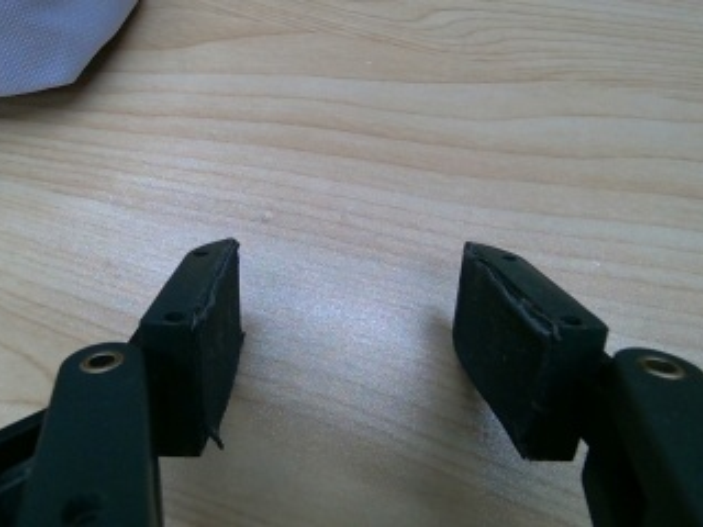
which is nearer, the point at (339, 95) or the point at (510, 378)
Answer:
point at (510, 378)
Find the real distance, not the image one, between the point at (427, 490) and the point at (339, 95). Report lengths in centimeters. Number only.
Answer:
11.2
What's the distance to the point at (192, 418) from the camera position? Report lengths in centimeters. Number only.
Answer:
6.9
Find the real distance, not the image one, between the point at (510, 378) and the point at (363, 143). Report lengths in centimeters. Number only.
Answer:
8.5
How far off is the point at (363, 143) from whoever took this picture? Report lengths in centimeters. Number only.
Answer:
13.9
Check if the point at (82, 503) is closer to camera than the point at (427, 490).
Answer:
yes
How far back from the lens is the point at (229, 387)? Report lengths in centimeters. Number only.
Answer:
8.9
